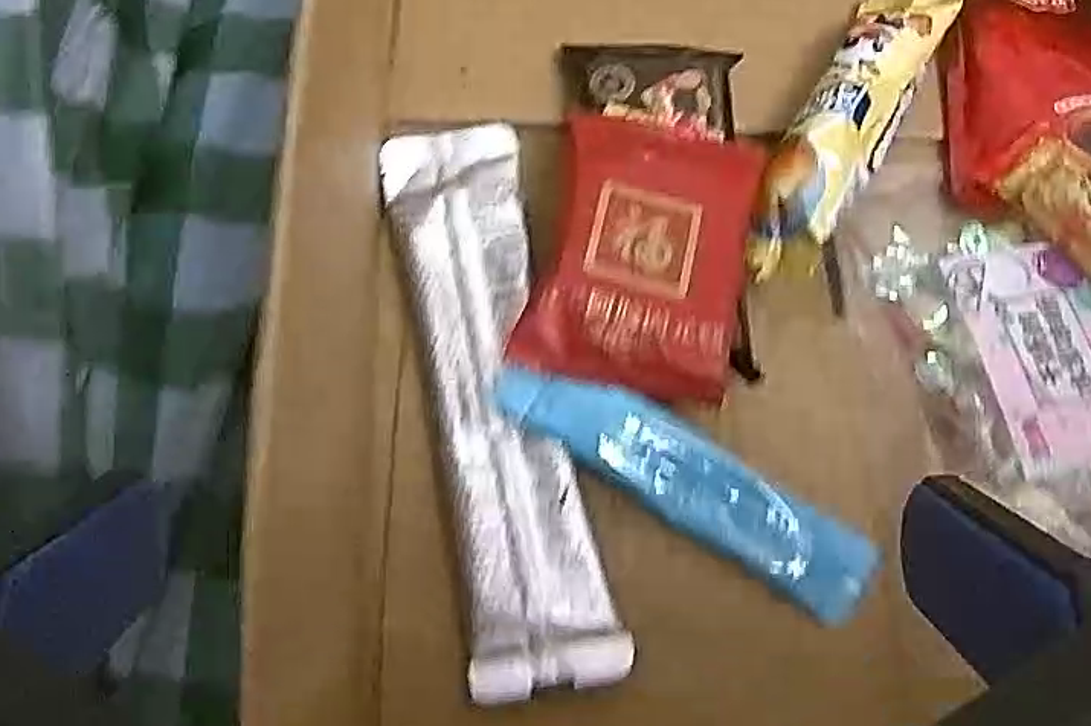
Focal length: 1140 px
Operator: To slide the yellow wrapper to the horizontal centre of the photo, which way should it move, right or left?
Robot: Left.
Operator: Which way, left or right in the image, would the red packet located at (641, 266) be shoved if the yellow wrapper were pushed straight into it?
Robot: Left.
